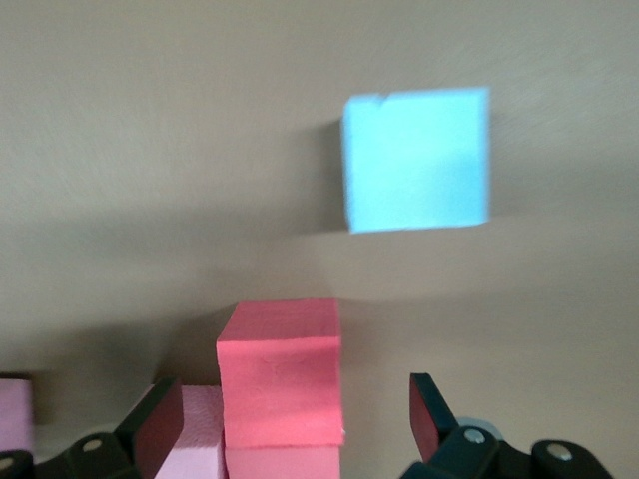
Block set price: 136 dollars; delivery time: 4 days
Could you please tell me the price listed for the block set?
The block set is listed at 136 dollars.

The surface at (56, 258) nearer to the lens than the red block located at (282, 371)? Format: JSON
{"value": false}

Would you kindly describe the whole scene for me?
Several coloured blocks sit on a plain greyish surface, with a blue one apart from the others and pink, red and purple ones near the bottom. Two dark gripper fingers with reddish pads reach in from the bottom edge. Soft shadows fall across the surface.

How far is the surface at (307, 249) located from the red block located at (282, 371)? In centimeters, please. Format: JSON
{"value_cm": 7.6}

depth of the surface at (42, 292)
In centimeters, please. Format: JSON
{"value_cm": 24.4}

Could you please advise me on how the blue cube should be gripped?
Gently, by two opposite sides.

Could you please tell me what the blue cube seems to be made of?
It seems to be made of soft foam.

